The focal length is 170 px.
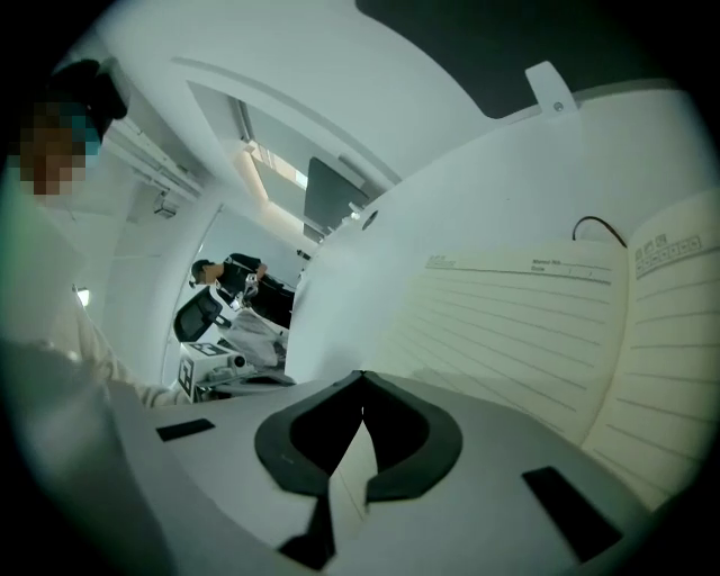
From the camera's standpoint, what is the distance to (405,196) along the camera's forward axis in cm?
32.3

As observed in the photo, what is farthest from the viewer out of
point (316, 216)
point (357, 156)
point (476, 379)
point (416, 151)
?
point (316, 216)

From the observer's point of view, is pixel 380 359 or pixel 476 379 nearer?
pixel 476 379

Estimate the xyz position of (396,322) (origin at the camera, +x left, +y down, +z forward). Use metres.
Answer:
(-0.037, 0.036, 0.174)

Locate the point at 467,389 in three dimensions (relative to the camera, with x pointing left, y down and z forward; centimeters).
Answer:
(-6.6, 6.4, 8.7)

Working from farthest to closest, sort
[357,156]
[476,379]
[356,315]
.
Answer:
[357,156] → [356,315] → [476,379]

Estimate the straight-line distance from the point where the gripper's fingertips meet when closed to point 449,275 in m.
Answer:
0.113

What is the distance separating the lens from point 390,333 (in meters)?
0.173

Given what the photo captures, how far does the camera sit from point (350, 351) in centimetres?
22.4

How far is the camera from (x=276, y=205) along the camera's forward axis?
2.250 m

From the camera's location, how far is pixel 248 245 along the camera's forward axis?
2267 mm

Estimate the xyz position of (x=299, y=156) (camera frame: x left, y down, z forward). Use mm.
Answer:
(374, -793, 845)

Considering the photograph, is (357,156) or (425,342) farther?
(357,156)

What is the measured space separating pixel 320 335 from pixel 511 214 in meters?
0.368

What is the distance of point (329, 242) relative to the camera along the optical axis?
105.8 centimetres

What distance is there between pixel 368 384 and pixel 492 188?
211 mm

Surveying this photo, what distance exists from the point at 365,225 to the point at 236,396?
0.478 meters

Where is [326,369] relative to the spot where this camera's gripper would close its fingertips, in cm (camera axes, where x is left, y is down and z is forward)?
(4.9, 7.9, 14.8)

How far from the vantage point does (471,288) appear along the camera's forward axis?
11.7cm

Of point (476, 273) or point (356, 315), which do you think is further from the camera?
point (356, 315)

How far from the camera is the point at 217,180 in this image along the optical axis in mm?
1864

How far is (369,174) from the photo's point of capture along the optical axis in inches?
20.04

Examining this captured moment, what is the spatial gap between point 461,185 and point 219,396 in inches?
16.15

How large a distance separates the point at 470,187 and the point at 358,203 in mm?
495

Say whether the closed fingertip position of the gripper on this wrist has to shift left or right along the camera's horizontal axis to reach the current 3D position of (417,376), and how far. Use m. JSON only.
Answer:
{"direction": "right", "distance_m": 0.051}

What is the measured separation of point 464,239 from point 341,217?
0.791 metres

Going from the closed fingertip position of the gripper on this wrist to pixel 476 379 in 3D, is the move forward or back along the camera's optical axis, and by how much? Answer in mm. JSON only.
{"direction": "back", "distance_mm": 22}
